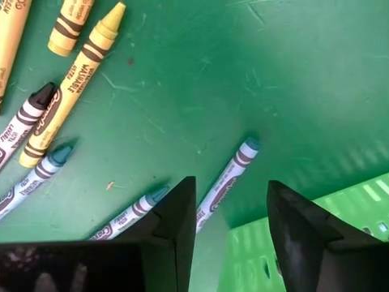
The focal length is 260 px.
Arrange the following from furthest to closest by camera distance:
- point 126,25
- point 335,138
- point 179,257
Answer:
1. point 335,138
2. point 126,25
3. point 179,257

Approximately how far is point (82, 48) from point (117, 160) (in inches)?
2.12

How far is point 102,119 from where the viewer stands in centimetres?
12.4

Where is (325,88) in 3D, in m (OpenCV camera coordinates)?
(0.058, -0.025, 0.115)

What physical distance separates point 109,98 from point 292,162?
94 millimetres

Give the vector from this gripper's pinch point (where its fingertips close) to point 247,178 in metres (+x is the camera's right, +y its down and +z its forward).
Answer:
(0.013, -0.002, 0.031)

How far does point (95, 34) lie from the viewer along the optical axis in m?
0.104

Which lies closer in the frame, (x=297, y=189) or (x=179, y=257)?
(x=179, y=257)

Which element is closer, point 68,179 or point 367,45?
point 367,45

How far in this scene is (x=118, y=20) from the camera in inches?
4.04

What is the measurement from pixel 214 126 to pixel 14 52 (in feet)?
0.290

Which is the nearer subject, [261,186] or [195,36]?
[195,36]

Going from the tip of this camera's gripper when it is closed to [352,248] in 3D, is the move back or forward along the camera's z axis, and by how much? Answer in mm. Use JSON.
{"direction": "back", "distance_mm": 56}

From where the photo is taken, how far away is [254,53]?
0.356ft

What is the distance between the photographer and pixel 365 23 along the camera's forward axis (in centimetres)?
10.2

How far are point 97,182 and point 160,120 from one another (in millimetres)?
50

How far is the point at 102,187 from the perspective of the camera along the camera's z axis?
0.470 feet

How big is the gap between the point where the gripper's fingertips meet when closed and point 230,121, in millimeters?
34

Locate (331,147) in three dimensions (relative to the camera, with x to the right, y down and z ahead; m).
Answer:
(0.069, 0.001, 0.129)

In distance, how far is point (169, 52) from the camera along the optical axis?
0.358 feet

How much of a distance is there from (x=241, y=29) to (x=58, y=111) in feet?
0.283

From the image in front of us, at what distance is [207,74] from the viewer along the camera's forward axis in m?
0.113

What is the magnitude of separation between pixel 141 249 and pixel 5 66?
0.111 metres

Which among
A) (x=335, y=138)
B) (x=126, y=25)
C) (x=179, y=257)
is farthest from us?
(x=335, y=138)

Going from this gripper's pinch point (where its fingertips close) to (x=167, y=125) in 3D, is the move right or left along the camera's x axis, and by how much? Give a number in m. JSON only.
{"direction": "left", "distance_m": 0.028}

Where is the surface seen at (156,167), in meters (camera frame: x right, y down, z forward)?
(-0.019, 0.011, 0.136)

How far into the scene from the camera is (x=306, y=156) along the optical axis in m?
0.132
